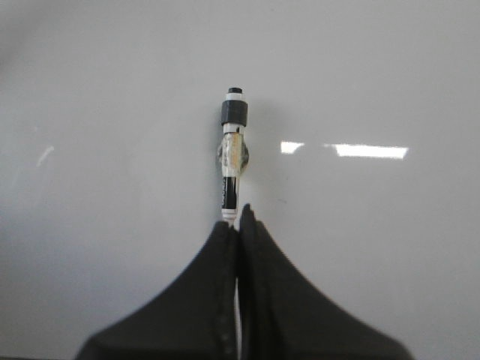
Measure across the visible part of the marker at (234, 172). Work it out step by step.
True span ≈ 12.3 cm
Edges: (234, 88), (234, 220)
Span in the image = 220 - 88 = 132 px
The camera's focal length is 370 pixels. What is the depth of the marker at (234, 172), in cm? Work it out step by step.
Distance = focal length · true span / span in the image = 370 · 12.3 / 132 = 34.5 cm
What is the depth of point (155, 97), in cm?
37.5
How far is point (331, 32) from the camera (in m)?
0.37
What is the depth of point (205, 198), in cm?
36.4
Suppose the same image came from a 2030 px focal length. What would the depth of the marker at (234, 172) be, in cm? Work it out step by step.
Distance = focal length · true span / span in the image = 2030 · 12.3 / 132 = 189.2 cm
